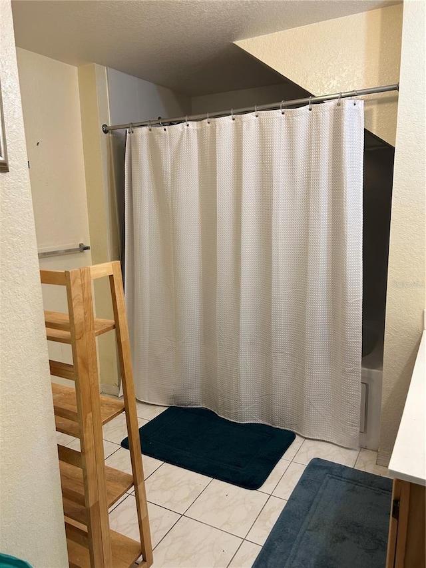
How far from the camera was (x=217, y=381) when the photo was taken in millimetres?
2578

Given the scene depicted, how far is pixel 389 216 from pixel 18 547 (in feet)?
9.07

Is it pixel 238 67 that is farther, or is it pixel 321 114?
pixel 238 67

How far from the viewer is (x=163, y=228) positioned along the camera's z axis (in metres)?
2.63

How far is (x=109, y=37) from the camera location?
2164 millimetres

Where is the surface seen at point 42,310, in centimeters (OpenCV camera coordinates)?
(-42, 7, 105)

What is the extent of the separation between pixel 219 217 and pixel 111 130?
0.92 meters

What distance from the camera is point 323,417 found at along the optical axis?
2309 millimetres

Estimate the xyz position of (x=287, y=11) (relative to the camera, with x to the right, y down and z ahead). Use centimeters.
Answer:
(33, -123, 193)

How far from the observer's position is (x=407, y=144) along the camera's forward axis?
6.07ft

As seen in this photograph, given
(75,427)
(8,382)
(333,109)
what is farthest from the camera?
(333,109)

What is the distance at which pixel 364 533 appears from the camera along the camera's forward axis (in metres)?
1.70

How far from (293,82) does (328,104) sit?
0.26 meters

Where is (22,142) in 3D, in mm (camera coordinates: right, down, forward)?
(-436, -324, 982)

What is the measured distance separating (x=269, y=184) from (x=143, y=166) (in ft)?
2.66

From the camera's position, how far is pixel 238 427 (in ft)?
8.17

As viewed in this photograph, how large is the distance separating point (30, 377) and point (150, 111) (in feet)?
8.11

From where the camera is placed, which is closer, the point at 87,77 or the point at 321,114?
the point at 321,114

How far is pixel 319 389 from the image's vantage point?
2.29 m

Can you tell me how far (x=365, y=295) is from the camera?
124 inches

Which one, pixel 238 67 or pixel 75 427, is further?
pixel 238 67

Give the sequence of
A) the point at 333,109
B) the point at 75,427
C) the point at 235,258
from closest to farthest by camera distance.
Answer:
the point at 75,427 < the point at 333,109 < the point at 235,258

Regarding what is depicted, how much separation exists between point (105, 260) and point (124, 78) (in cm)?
117
